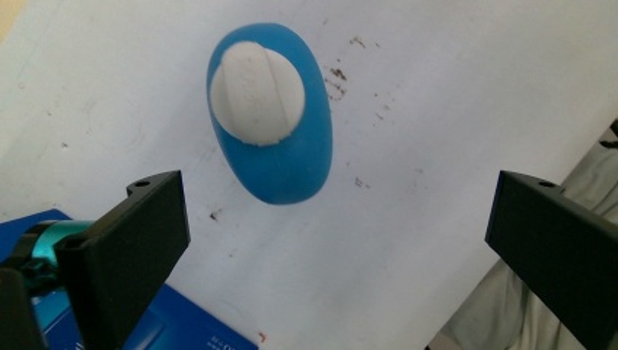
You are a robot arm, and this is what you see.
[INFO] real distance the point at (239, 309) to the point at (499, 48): 355mm
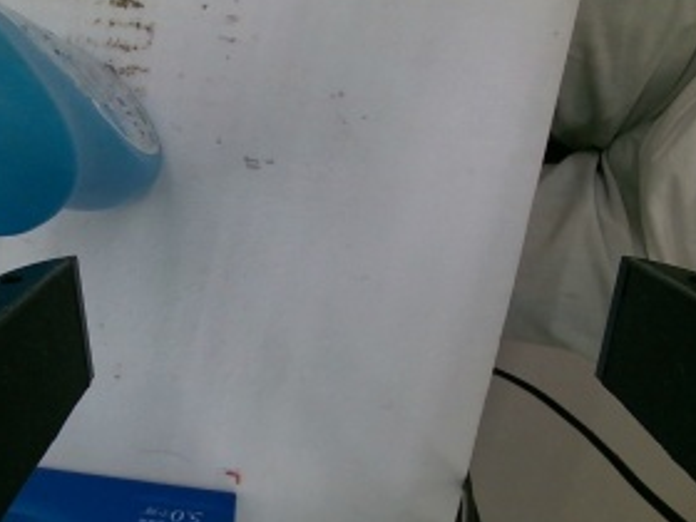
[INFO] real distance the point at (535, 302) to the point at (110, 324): 345mm
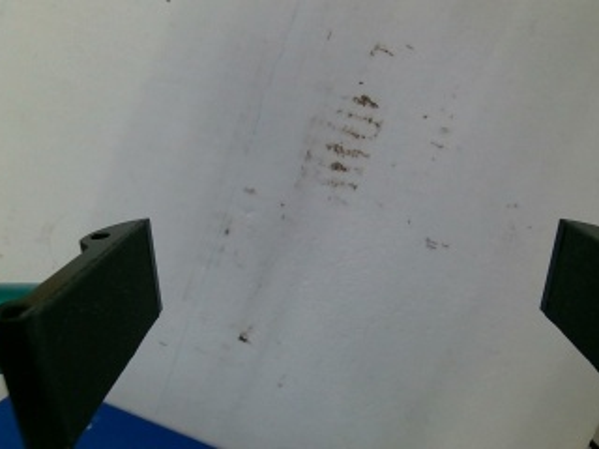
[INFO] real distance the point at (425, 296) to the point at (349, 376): 79mm
